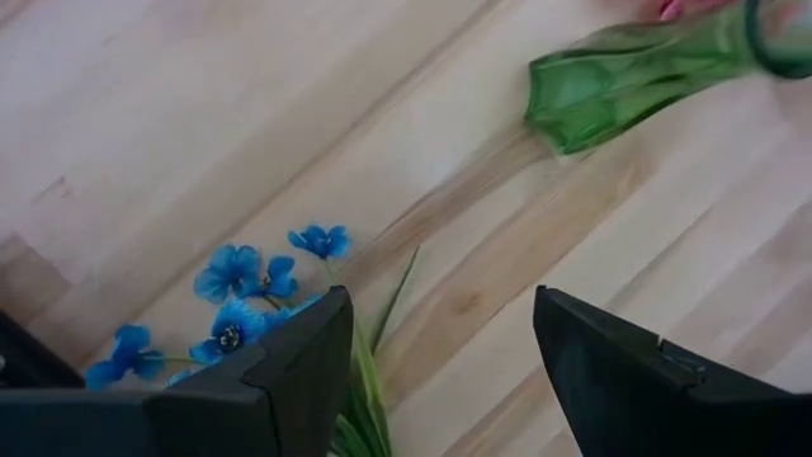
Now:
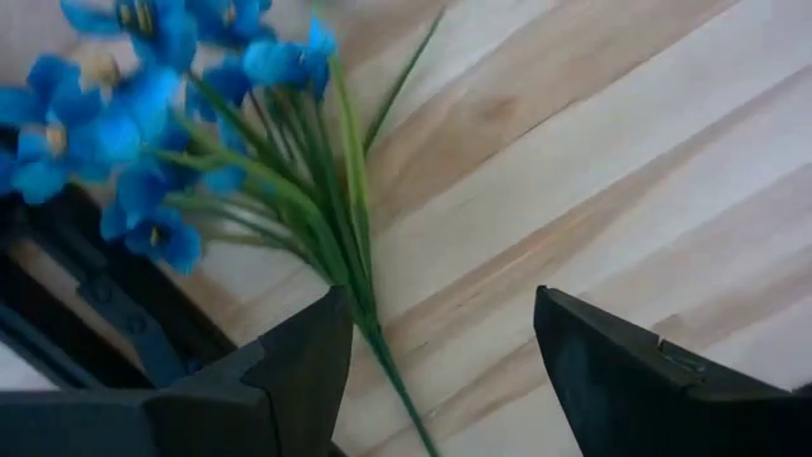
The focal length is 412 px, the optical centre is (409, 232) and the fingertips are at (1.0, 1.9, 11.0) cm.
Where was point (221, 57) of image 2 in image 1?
[266, 309]
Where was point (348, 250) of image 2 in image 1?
[370, 441]
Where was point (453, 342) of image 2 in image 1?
out of view
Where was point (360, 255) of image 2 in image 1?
[380, 441]
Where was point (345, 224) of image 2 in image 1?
[366, 419]
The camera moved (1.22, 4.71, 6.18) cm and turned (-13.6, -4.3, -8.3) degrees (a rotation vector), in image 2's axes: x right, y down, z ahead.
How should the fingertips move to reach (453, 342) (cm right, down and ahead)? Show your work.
Match in image 1: out of view, so can't triangulate
Estimated depth ≈ 23.6 cm
Right of the camera = (x - centre x) * depth / focal length = (453 - 409) * 23.6 / 412 = 2.5 cm
Down from the camera = (y - centre y) * depth / focal length = (342 - 232) * 23.6 / 412 = 6.3 cm
From the fingertips = (right, down, depth) - fingertips = (2.5, 6.3, 23.6) - (1.0, 1.9, 11.0) = (1.5, 4.4, 12.6) cm
Would closing now pinch that exact spot? no
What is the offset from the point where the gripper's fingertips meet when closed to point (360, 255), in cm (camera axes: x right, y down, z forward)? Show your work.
Match in image 1: (380, 441)
Lens distortion: small
With the camera's turn undone = (380, 441) rotated by (13.6, 4.3, 8.3) degrees = (392, 325)
Shift in y = 325 - 255 = 70 px
Pixels from centre = 325 - 232 = 93 px
Depth = (focal length * move down - pixels from centre * move ahead) / shift = (412 * 4.71 - 93 * 6.18) / 70 = (1940.52 - 574.74) / 70 = 1365.78 / 70 = 19.5 cm
Right of the camera = (x - centre x) * depth / focal length = (360 - 409) * 19.5 / 412 = -2.3 cm
Down from the camera = (y - centre y) * depth / focal length = (255 - 232) * 19.5 / 412 = 1.1 cm
From the fingertips = (right, down, depth) - fingertips = (-2.3, 1.1, 19.5) - (1.0, 1.9, 11.0) = (-3.3, -0.8, 8.5) cm
Would closing now pinch that exact spot? no
